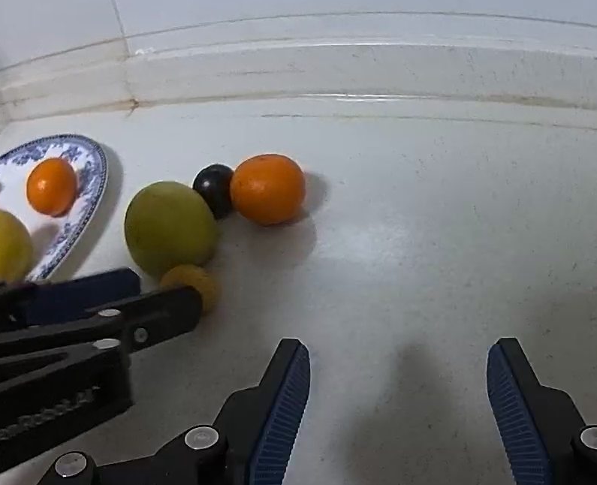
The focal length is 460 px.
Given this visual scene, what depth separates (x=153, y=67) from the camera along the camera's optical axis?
37.1cm

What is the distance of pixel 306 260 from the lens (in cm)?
23.5

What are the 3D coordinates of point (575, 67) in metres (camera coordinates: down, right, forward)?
(-0.125, 0.191, 0.268)

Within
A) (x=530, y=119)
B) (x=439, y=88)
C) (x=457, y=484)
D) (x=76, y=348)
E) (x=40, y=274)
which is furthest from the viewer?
(x=439, y=88)

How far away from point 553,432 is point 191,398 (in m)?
0.157

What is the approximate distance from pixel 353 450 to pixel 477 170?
179mm

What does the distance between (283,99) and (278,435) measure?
30.7 centimetres

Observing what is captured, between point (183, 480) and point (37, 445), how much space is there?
46 millimetres

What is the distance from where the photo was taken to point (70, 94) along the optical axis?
1.366 ft

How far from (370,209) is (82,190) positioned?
20.3 cm

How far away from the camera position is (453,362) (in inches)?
7.11

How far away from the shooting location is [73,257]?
0.271 metres

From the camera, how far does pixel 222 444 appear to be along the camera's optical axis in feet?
0.256

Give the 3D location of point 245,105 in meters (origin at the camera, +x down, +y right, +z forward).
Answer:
(-0.108, -0.045, 0.361)

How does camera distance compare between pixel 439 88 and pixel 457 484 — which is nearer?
pixel 457 484

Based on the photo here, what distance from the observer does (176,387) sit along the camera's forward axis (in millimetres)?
197

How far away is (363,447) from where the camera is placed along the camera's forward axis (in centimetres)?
16.4

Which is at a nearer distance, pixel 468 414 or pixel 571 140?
pixel 468 414

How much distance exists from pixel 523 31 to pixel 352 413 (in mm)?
275

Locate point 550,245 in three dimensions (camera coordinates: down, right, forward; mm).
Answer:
(2, 127, 211)

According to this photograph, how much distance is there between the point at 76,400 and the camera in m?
0.099

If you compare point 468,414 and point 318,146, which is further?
point 318,146

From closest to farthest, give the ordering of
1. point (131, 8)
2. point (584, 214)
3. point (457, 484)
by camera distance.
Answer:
1. point (457, 484)
2. point (584, 214)
3. point (131, 8)
